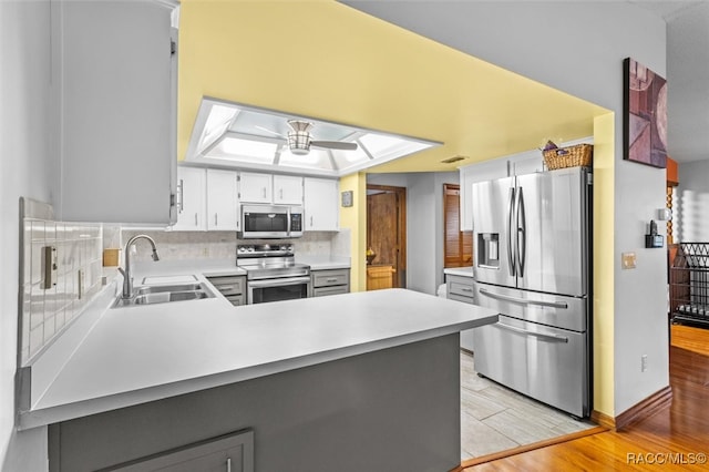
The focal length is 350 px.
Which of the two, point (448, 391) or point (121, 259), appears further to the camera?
point (121, 259)

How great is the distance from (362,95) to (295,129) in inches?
42.9

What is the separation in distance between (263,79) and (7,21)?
118 cm

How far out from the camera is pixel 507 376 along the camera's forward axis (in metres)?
2.84

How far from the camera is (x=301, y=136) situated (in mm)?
3004

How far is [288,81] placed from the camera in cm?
182

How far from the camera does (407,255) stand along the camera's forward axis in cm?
604

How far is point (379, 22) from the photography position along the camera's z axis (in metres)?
1.34

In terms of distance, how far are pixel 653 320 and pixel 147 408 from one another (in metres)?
3.30

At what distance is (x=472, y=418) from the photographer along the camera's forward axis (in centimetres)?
245

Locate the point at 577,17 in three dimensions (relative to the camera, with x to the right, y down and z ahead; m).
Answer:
(1.34, -1.31, 2.07)

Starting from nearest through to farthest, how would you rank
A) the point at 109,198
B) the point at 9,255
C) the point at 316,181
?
the point at 9,255
the point at 109,198
the point at 316,181

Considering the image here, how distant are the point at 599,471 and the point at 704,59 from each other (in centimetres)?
340

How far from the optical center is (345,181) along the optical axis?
4773mm

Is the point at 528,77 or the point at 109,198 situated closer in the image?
the point at 109,198

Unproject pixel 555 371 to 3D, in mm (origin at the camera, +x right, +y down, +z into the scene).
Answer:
(1458, 984, 2508)

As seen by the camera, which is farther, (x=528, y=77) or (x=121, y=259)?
(x=121, y=259)

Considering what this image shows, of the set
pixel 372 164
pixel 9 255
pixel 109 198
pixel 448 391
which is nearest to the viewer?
pixel 9 255

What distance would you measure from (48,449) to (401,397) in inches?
47.7

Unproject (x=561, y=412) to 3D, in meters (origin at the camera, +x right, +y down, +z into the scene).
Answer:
(1.50, 1.29, 2.52)

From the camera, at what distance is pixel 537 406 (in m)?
2.62

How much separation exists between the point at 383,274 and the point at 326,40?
14.1ft

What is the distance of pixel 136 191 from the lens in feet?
3.62
